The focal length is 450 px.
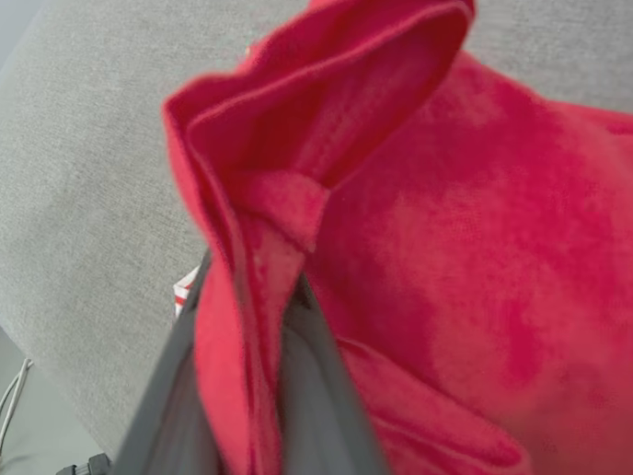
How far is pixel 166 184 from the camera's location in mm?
244

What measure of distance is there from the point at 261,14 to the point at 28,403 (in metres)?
0.881

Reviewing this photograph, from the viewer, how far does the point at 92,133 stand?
0.971 feet

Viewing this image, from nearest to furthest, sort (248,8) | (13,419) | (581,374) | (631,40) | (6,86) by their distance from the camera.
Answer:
(581,374) < (631,40) < (248,8) < (6,86) < (13,419)

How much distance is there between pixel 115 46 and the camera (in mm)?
326

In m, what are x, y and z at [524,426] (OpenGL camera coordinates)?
(0.057, -0.052, -0.137)

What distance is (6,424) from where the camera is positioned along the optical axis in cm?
80.6

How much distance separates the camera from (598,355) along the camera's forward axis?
0.136 metres

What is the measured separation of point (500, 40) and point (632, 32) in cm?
4.2

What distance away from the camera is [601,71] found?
0.168m

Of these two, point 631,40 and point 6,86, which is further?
point 6,86

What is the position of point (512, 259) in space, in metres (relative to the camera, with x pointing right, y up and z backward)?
(0.058, -0.006, -0.146)

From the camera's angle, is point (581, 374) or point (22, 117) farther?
point (22, 117)

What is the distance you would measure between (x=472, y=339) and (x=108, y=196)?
22.2 cm

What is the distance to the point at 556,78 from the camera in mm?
174

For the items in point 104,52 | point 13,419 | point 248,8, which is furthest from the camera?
point 13,419

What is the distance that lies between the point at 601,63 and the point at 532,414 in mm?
121

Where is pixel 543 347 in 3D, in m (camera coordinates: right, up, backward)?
(0.063, -0.031, -0.139)

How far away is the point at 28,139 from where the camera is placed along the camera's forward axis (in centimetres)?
33.6

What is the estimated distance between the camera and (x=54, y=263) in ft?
0.908

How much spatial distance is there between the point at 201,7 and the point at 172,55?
4.0 cm

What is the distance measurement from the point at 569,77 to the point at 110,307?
238 millimetres
